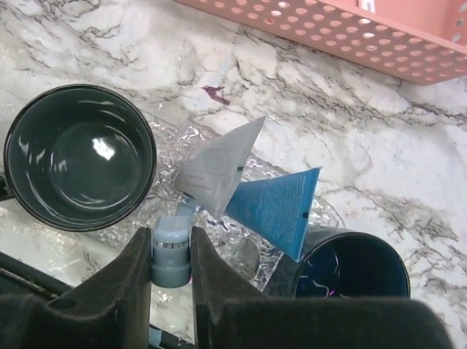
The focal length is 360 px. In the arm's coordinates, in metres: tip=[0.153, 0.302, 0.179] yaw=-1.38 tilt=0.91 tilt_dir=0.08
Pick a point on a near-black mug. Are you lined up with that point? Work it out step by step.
Near-black mug: pixel (80, 154)
Where the gripper would land, going straight down: (175, 237)
Error right in the image ≈ -0.063 m
Error up in the image ≈ 0.055 m
Image right, in the arm's axes = (cos(yaw), sin(yaw)) = (cos(-1.38), sin(-1.38)) = (0.190, -0.982)
Image up, in the arm's axes = (-sin(yaw), cos(yaw)) = (0.982, 0.190)
Move = error right × image right + error up × image up = -0.063 × (0.190, -0.982) + 0.055 × (0.982, 0.190) = (0.042, 0.072) m
New position = tip + move = (0.153, 0.302) + (0.042, 0.072) = (0.195, 0.374) m
Distance to move = √(0.042² + 0.072²) = 0.083 m
Lined up (within 0.02 m)? 0.083 ≥ 0.02, so no
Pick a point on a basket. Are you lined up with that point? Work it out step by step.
Basket: pixel (419, 38)
Where the gripper would land, going straight down: (175, 237)
Error right in the image ≈ 0.197 m
Error up in the image ≈ 0.137 m
Image right, in the arm's axes = (cos(yaw), sin(yaw)) = (cos(-1.38), sin(-1.38)) = (0.190, -0.982)
Image up, in the arm's axes = (-sin(yaw), cos(yaw)) = (0.982, 0.190)
Move = error right × image right + error up × image up = 0.197 × (0.190, -0.982) + 0.137 × (0.982, 0.190) = (0.172, -0.167) m
New position = tip + move = (0.153, 0.302) + (0.172, -0.167) = (0.325, 0.135) m
Distance to move = √(0.172² + (-0.167)²) = 0.240 m
Lined up (within 0.02 m)? 0.240 ≥ 0.02, so no
